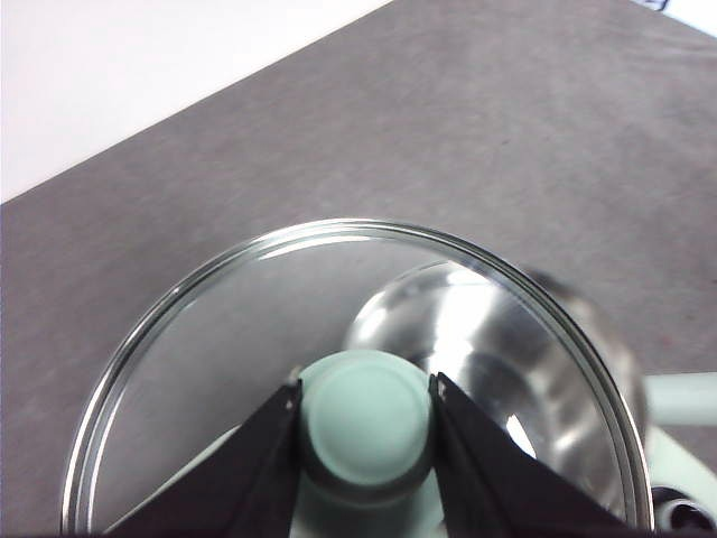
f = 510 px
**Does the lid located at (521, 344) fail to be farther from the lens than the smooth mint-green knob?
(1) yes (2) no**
2

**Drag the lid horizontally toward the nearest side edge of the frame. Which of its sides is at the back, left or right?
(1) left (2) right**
1

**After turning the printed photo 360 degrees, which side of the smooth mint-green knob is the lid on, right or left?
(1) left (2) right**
2

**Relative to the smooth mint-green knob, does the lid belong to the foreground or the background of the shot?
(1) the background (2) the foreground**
1

